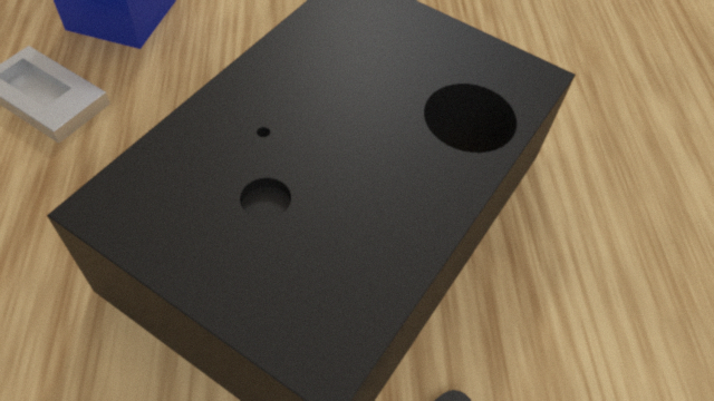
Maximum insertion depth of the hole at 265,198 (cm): 0.6 cm
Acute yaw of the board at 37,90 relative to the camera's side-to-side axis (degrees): 34 degrees
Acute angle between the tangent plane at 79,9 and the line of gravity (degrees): 0 degrees
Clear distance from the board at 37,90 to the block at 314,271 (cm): 8.4 cm
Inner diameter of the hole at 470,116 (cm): 4.4 cm
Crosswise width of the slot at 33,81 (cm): 1.9 cm
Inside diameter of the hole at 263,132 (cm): 0.6 cm
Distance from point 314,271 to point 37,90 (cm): 23.3 cm
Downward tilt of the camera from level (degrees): 55 degrees
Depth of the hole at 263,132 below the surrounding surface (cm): 0.6 cm
